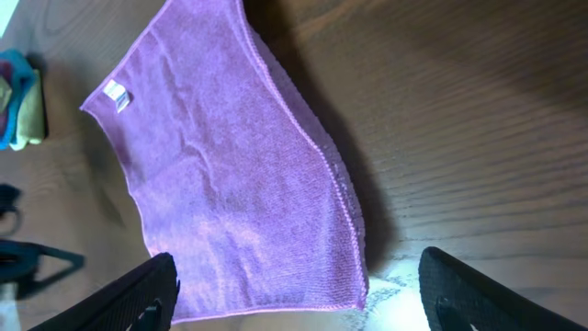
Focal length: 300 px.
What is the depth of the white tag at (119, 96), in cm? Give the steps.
Actual size: about 3.4 cm
Edge pixels: (108, 82), (126, 106)
Size in the image = sqrt((126 - 108)^2 + (106 - 82)^2) = 30 px
Distance from the camera = focal length * actual size / size in the image = 300 * 3.4 / 30 = 34.0 cm
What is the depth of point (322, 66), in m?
0.210
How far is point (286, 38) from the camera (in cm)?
22.5
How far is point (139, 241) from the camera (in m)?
0.385
